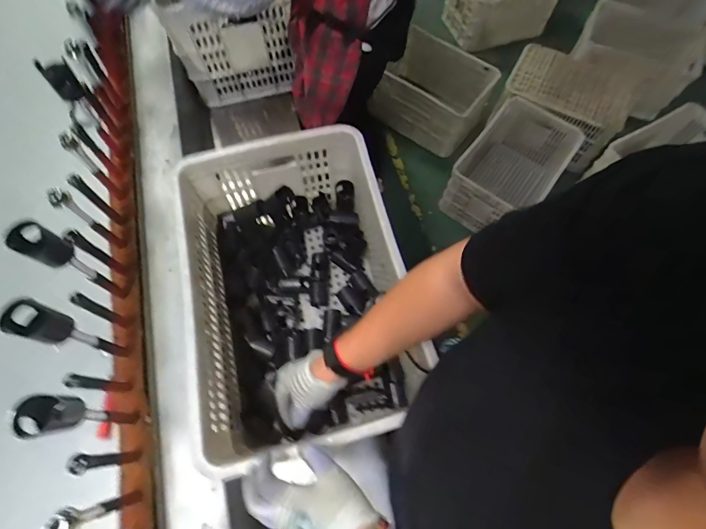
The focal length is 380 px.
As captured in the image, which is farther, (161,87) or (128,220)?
(161,87)

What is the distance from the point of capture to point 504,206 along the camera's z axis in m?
1.581

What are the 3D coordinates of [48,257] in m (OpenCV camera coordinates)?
(-0.397, -0.009, 0.493)

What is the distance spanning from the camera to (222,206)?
0.831m

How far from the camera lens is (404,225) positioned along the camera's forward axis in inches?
72.28

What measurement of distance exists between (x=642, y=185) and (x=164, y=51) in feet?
3.568

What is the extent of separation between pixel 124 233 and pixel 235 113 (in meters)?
0.605

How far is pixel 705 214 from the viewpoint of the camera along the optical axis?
0.876 feet

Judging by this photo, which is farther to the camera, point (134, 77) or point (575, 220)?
point (134, 77)

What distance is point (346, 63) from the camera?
985 millimetres

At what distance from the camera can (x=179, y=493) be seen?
0.576 metres

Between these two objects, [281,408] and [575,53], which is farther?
[575,53]

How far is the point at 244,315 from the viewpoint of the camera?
2.535 feet

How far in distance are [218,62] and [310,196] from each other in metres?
0.497

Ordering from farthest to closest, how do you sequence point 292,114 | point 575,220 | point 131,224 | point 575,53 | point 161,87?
point 575,53, point 292,114, point 161,87, point 131,224, point 575,220

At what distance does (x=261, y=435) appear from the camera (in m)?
0.721

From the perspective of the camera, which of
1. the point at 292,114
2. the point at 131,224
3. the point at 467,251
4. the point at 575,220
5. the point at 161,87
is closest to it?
the point at 575,220

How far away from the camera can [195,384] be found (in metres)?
0.548

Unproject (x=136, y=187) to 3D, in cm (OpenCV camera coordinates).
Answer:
(-45.2, -16.1, 78.9)

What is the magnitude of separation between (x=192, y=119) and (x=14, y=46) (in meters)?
0.872

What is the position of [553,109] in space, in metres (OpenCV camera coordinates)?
(1.008, -0.781, 1.902)

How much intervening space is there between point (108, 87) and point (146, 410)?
665mm

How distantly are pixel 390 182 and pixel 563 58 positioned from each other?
49.53 inches
